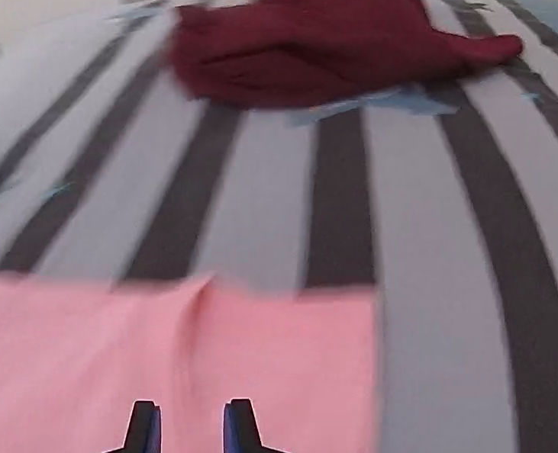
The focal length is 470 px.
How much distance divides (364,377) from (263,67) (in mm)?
294

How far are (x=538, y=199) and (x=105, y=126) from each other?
1.170 feet

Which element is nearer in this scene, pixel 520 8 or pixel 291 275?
pixel 291 275

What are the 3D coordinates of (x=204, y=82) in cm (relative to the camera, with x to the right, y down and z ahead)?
(-6.4, -13.4, 41.6)

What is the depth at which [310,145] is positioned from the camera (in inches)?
13.36

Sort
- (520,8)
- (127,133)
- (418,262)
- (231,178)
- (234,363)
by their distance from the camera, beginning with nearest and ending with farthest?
1. (234,363)
2. (418,262)
3. (231,178)
4. (127,133)
5. (520,8)

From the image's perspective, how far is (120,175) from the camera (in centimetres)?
33.6

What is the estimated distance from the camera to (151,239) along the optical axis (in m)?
0.273

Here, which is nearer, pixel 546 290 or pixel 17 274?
pixel 546 290

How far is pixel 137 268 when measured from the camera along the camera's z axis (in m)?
0.253

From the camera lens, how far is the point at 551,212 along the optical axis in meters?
0.258

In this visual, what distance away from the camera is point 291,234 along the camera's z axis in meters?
0.264

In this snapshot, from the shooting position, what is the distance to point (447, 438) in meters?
0.162

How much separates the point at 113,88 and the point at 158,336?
0.373 metres

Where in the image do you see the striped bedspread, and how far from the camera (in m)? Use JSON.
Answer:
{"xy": [492, 237], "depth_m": 0.246}

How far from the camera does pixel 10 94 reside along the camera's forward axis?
1.804 feet

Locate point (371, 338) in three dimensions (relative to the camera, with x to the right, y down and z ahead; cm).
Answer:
(4.0, 4.6, 19.5)

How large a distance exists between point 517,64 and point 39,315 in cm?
49.5
